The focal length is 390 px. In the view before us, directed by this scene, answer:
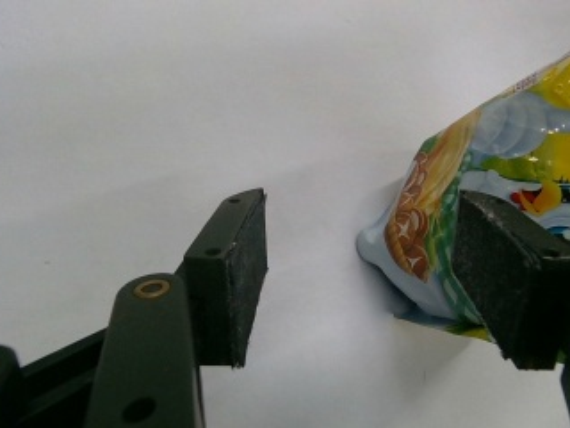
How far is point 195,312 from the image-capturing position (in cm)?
7.4

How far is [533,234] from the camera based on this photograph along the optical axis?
0.071m

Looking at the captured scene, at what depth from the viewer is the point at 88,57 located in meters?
0.165

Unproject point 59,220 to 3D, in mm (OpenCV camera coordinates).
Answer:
(-76, 2, 139)

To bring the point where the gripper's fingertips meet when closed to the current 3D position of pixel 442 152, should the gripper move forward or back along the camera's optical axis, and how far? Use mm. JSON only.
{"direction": "forward", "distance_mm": 35}

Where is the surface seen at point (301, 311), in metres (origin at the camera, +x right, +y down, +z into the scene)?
(0.007, 0.038, 0.151)

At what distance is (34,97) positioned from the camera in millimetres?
153

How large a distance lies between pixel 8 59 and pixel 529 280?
7.32 inches

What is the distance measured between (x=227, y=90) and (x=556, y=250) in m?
0.151

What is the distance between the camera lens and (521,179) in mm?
109

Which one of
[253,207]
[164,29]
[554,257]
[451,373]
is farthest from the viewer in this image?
[164,29]

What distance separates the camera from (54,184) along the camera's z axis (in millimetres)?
143

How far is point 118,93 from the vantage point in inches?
6.41

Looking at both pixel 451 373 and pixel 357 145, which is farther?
pixel 357 145

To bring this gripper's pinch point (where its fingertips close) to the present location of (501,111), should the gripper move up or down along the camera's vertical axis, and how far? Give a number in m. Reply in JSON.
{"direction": "up", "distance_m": 0.037}

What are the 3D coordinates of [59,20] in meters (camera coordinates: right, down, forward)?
(-0.092, -0.079, 0.167)

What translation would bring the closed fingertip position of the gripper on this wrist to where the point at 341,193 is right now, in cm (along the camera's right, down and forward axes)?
(0.5, -1.1, 6.7)

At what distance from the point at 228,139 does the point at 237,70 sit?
0.039 m

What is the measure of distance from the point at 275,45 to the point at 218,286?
0.525 ft

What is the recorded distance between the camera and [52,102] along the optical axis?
0.505 ft

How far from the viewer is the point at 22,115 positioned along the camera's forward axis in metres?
0.149

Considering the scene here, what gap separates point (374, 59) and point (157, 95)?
12.3 cm

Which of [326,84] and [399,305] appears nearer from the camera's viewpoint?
[399,305]

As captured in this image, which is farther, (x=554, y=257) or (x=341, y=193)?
(x=341, y=193)

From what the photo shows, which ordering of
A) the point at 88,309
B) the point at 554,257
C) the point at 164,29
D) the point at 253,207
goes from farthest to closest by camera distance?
the point at 164,29 → the point at 88,309 → the point at 253,207 → the point at 554,257

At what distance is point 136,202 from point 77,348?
0.088 m

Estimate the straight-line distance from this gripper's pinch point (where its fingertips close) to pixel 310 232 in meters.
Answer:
0.056
